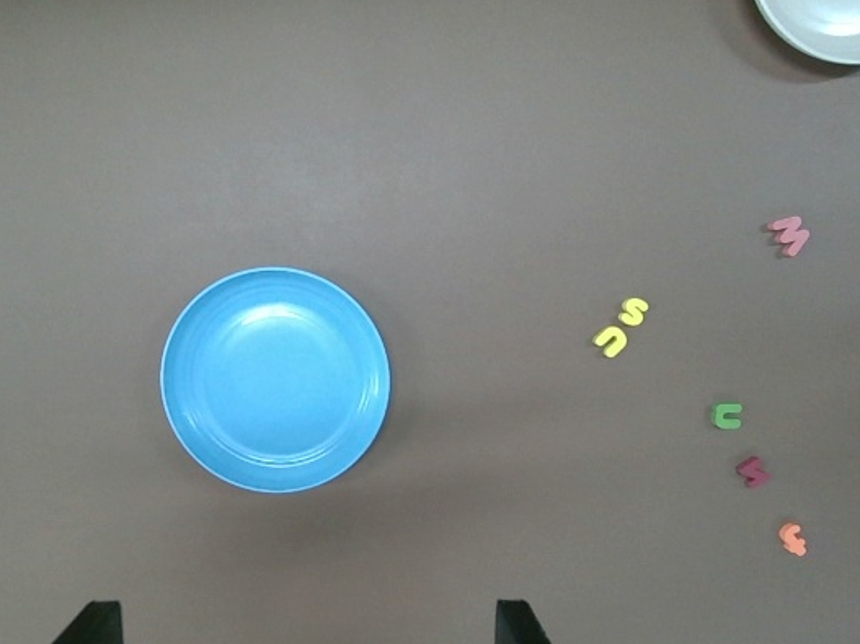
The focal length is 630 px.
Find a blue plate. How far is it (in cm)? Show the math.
Position in the image: (276, 382)
Edge pixels: (160, 380), (390, 380)
Size in the image = 390 − 160 = 230 px
True size ≈ 19.9 cm
Depth = focal length × true size ÷ size in the image = 630 × 19.9 ÷ 230 = 54.5 cm
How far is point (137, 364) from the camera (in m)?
0.566
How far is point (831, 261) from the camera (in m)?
0.562
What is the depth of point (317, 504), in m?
0.586
